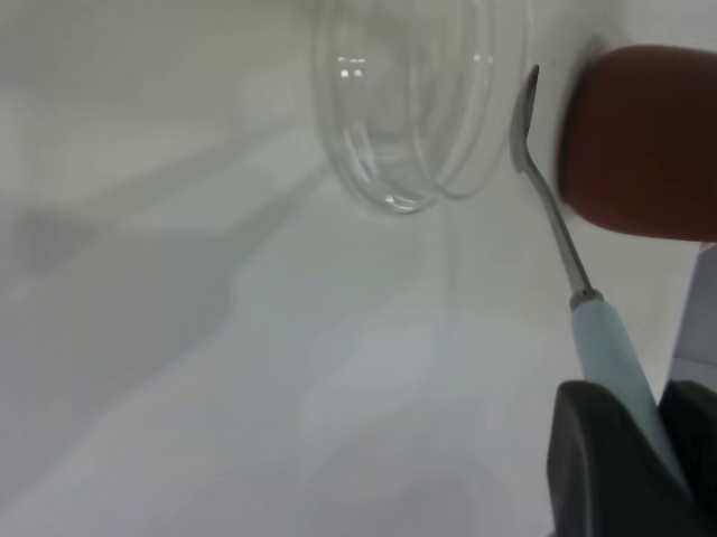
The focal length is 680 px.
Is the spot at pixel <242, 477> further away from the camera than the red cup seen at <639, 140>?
No
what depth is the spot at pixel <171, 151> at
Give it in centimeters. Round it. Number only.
15
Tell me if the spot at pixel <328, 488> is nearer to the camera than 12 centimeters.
No
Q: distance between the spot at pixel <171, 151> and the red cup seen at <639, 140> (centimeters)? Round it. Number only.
23
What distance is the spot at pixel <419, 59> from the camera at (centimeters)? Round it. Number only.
21
